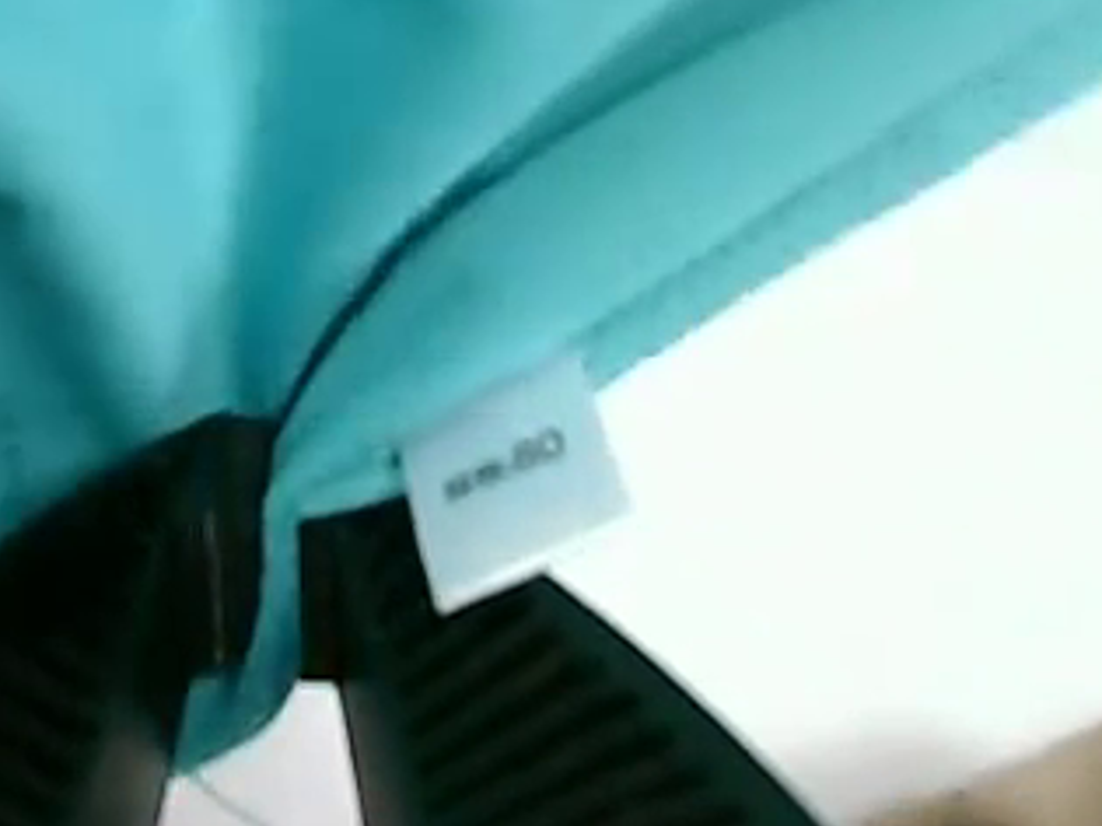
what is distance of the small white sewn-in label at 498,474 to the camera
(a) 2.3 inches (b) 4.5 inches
(b)
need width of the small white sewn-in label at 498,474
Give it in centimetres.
1.5 centimetres.
